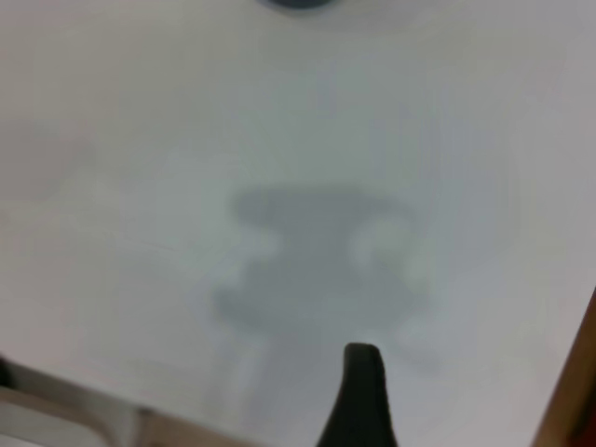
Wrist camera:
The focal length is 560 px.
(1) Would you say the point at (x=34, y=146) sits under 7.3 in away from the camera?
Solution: no
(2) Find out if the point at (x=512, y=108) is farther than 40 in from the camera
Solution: no
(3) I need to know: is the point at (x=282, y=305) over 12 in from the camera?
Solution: yes
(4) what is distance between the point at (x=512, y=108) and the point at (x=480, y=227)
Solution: 3.9 in
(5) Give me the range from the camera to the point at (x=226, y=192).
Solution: 16.5 in
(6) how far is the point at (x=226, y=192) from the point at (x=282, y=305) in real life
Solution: 3.7 in
